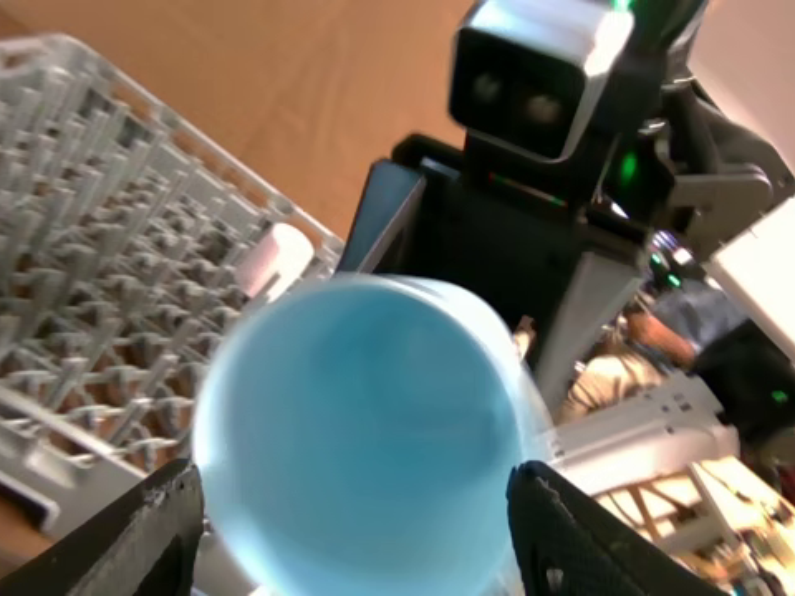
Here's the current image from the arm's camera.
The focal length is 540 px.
(1) How deep is the light-blue cup relative to the fingertips, in the gripper's pointing direction? Roughly is fine.
Solution: 0.04 m.
(2) Is the arm lined up on the light-blue cup, give or take 0.03 m?
A: No B: Yes
Solution: B
